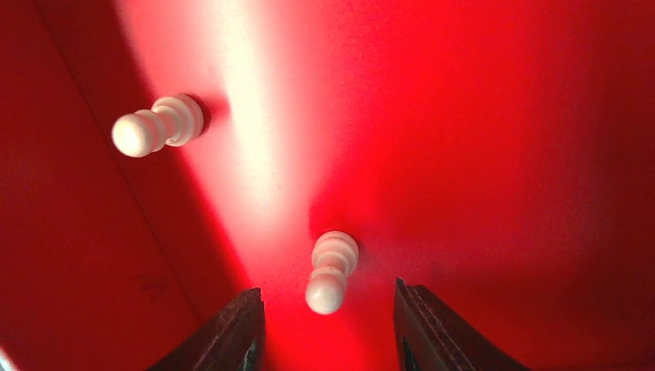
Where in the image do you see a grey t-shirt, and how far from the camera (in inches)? Not in this picture.
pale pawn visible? Yes.
